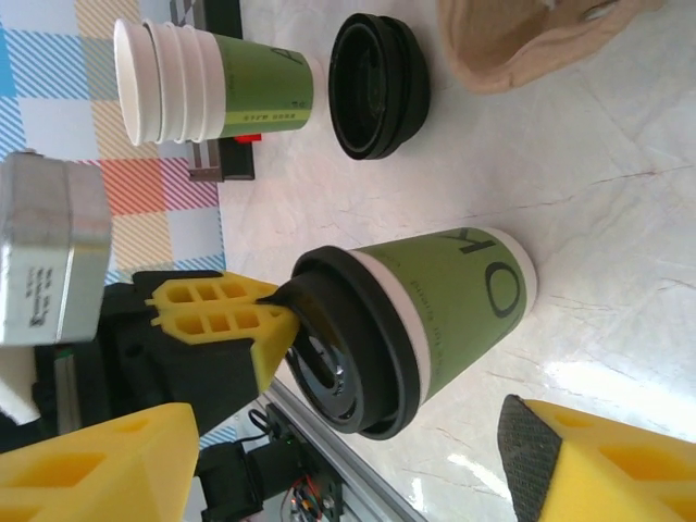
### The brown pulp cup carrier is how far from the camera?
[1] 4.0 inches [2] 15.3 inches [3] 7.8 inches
3

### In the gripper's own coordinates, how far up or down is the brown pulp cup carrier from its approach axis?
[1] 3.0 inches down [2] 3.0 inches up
2

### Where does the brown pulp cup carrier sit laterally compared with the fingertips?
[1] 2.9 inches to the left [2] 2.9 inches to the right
2

